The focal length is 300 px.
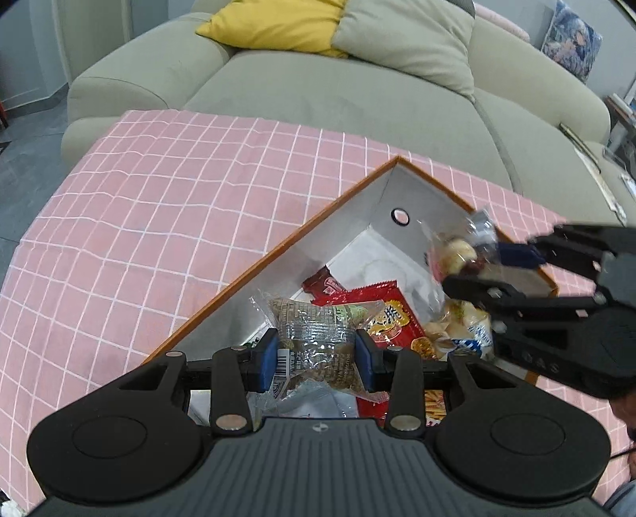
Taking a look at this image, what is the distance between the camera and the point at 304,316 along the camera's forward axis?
0.14m

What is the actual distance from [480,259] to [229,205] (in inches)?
11.10

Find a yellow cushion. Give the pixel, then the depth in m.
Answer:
(274,24), 0.580 m

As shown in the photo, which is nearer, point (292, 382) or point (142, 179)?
point (292, 382)

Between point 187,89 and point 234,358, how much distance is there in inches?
25.24

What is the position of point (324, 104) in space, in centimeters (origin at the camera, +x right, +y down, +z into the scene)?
(0.9, -31.2, 51.2)

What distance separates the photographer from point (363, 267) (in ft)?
1.08

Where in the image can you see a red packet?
[384, 317]

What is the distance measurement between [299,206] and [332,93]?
338 mm

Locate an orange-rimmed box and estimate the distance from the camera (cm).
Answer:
(278, 248), 19.0 cm

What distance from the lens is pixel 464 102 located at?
2.187ft

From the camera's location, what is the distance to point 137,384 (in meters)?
0.07

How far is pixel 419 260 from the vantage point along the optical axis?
0.34 m

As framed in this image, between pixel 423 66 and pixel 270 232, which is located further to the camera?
pixel 423 66

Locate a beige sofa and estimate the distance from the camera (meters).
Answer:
(357, 103), 0.528 meters

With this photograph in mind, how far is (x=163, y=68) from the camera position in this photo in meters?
0.47

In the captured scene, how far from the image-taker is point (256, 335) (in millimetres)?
269

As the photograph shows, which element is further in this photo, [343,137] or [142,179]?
[343,137]

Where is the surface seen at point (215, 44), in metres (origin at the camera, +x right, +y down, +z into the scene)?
(-0.282, -0.598, 0.597)

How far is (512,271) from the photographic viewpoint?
0.819 feet

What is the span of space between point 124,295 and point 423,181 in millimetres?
327
